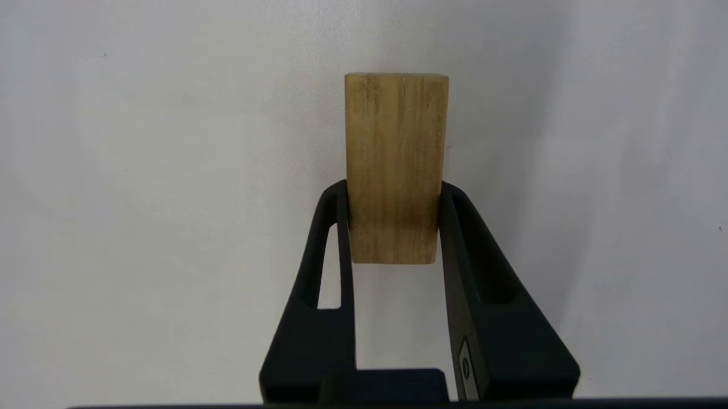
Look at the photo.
Does the block at (393, 165) or the point at (139, 251) sit farther from the camera? Answer: the point at (139, 251)
Does the point at (111, 308) or the point at (69, 65) sit farther from the camera? Answer: the point at (111, 308)
Does the point at (418, 76) or the point at (263, 165) sit farther from the camera? Answer: the point at (263, 165)
From the camera, how far is the point at (637, 195)? Answer: 0.136m
How far is the point at (160, 79) from me, looking through this camera? Answer: 0.131m
How far is the block at (393, 165) away from the point at (263, 165)? Answer: 0.057m
how far is the point at (69, 65) from the point at (160, 79) in real life Answer: 0.034m
